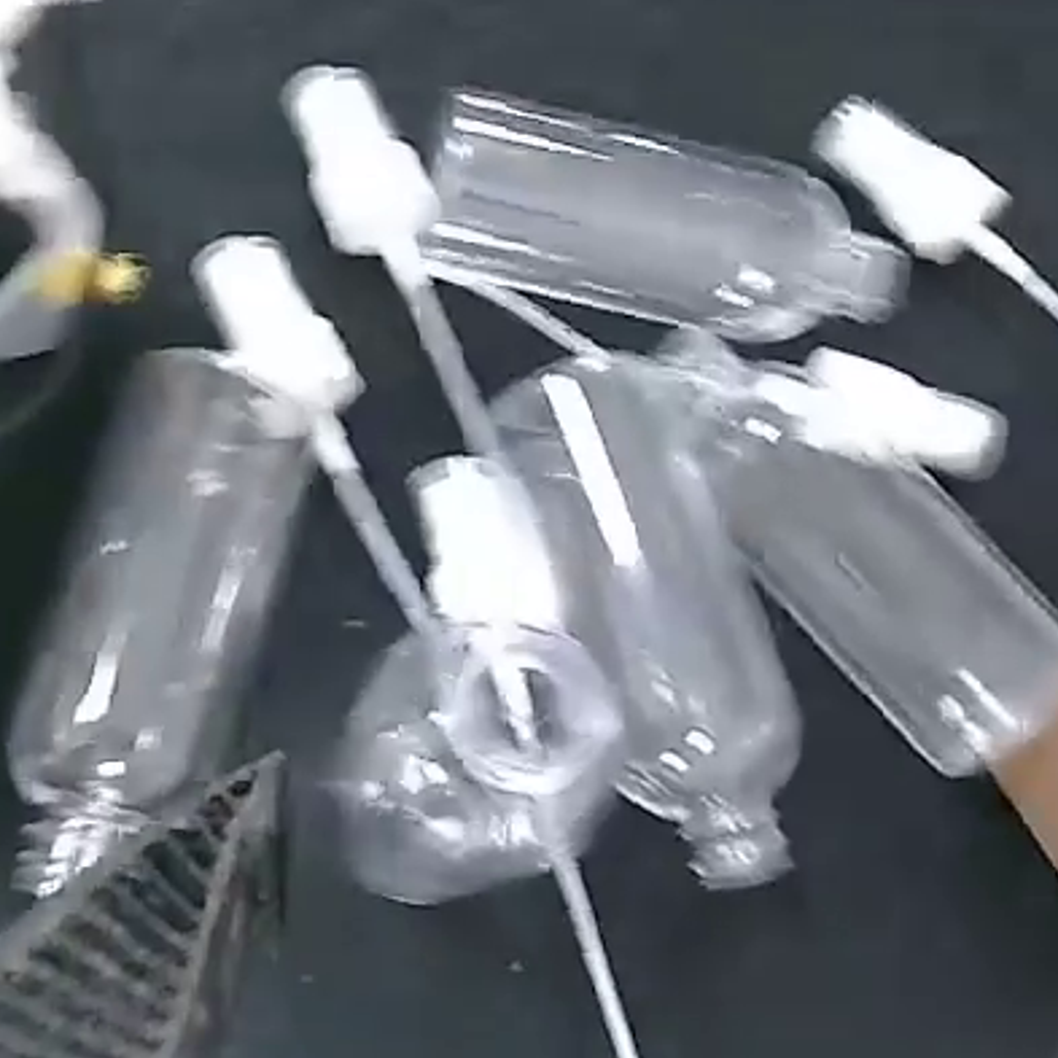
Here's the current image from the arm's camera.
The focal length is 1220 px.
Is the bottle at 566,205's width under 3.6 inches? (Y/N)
Y
